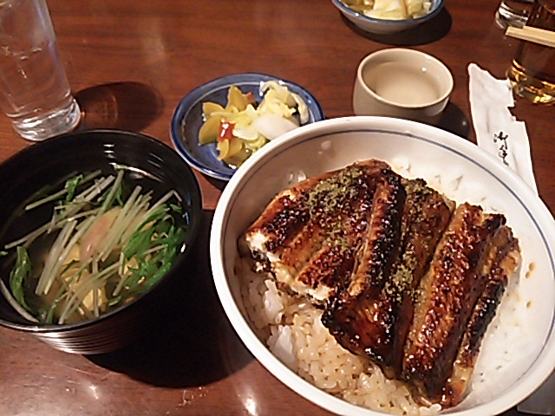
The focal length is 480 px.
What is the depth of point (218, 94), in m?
0.340
